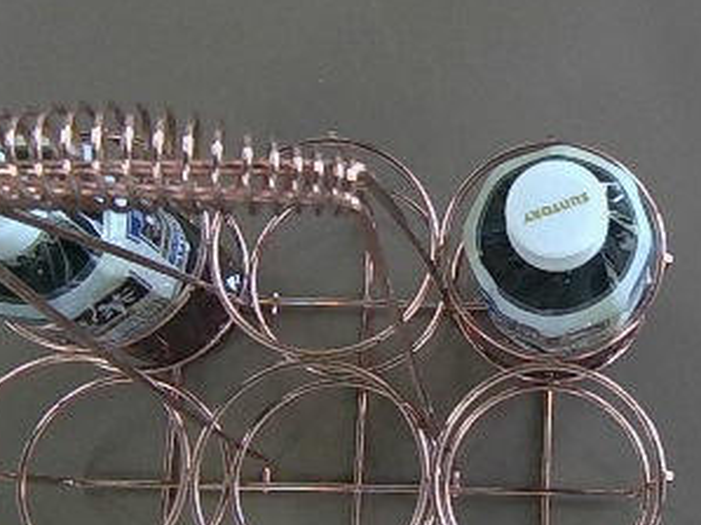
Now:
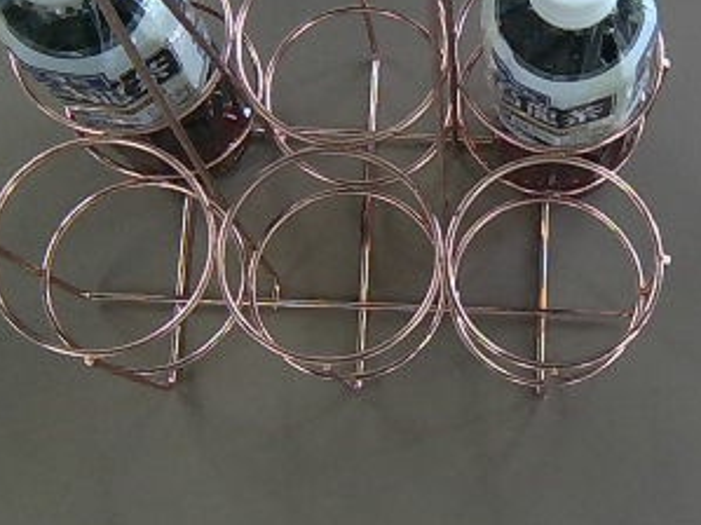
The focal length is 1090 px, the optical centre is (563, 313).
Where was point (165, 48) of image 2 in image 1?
[128, 279]
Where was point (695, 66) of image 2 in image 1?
out of view
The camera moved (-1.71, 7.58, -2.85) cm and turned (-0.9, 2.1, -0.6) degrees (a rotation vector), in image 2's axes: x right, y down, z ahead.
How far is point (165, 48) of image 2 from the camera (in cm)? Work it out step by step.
In image 1: (128, 279)
Lens distortion: small
Corrected for the turn = (128, 279) rotated by (0.9, -2.1, 0.6) degrees = (81, 256)
Parallax in y = 256 - 48 = 208 px
Pixels from centre = 256 - 313 = -57 px
Depth = (focal length * move down - pixels from centre * move ahead) / parallax = (1090 * 7.58 - (-57) * (-2.85)) / 208 = (8262.2 - 162.45) / 208 = 8099.75 / 208 = 38.9 cm
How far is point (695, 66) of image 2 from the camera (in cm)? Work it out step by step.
In image 1: out of view, so can't triangulate
Depth by eye: about 56.7 cm
